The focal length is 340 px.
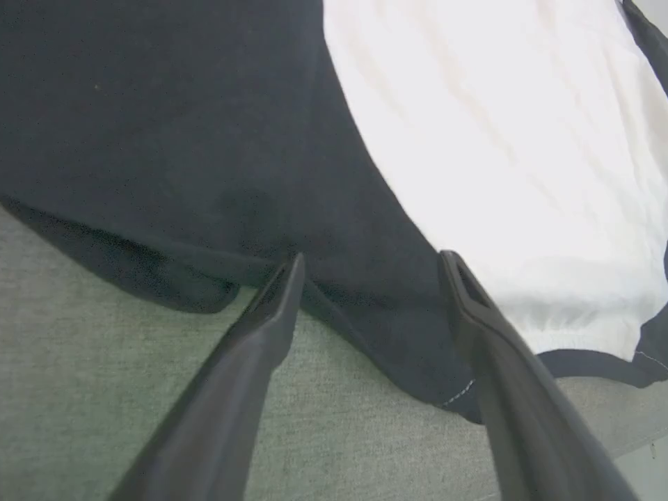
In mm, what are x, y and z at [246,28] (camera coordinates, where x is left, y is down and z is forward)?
(33, -83, 126)

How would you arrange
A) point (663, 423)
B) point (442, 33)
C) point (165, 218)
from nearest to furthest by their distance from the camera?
point (165, 218) → point (442, 33) → point (663, 423)

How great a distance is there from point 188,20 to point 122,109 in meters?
0.040

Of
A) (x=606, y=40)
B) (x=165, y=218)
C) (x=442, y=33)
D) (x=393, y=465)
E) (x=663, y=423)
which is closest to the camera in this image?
(x=165, y=218)

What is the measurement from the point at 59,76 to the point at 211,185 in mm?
54

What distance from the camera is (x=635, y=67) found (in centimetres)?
26.4

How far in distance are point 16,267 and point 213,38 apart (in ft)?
0.315

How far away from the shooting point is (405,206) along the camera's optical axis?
148 mm

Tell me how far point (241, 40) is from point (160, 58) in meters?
0.030

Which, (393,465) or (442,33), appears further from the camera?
(442,33)

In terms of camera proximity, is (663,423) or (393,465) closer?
(393,465)

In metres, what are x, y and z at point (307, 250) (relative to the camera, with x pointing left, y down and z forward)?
(0.010, 0.000, 0.127)

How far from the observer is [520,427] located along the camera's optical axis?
60 mm

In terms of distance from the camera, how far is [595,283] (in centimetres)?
18.7

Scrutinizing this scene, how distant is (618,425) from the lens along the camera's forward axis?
19.8 centimetres

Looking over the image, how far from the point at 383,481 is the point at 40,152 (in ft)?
0.530

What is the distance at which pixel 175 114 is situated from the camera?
116mm

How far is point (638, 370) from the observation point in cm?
20.4

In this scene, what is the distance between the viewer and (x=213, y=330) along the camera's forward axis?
0.374ft

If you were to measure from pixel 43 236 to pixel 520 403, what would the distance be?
12.8 centimetres

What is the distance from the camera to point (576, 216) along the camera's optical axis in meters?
0.193

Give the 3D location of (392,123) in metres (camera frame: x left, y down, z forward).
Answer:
(-0.026, -0.057, 0.149)

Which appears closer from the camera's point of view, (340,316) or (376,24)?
(340,316)
